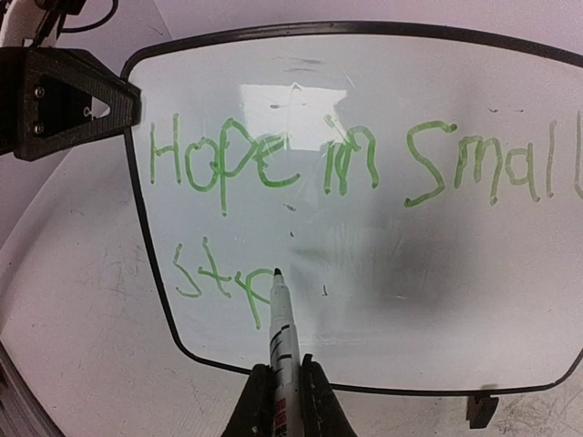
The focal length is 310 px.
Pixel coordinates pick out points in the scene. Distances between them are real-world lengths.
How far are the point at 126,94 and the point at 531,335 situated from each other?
0.857ft

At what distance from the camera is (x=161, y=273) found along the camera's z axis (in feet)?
0.612

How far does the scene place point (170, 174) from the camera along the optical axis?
159 millimetres

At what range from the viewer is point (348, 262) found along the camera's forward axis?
0.488 feet

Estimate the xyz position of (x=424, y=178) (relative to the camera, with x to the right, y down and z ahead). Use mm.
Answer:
(60, -18, 124)

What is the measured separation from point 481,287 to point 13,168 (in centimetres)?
71.2

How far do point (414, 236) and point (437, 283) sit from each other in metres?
0.029

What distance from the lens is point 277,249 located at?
0.157 m

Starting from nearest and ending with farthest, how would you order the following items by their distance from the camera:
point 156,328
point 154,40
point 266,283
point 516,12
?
point 266,283 < point 156,328 < point 516,12 < point 154,40

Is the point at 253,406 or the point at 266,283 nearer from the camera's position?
the point at 253,406

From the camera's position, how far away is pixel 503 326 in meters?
0.137

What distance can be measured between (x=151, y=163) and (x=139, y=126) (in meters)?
0.022

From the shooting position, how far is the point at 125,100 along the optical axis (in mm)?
141

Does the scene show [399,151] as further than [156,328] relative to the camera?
No

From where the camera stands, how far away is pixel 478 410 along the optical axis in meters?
0.155

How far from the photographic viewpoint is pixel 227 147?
0.473 ft

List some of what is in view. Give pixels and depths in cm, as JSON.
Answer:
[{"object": "marker", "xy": [283, 332], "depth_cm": 10.4}]

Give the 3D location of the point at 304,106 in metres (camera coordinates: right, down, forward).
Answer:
(0.009, -0.048, 0.127)
